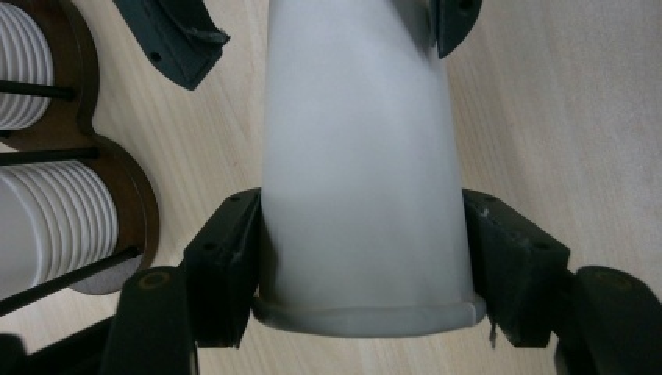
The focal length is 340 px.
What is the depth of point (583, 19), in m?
0.139
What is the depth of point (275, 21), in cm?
8.4
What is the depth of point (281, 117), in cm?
7.5
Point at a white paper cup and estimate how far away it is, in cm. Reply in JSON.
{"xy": [363, 171], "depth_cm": 6.5}
